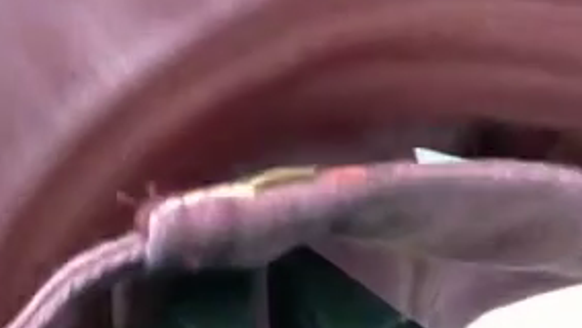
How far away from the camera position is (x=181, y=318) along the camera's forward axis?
7.3 centimetres

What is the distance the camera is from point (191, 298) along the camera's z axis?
0.078 meters

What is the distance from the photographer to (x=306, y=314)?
8.1cm

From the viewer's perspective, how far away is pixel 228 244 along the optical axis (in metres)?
0.081

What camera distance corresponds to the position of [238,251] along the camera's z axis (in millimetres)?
82
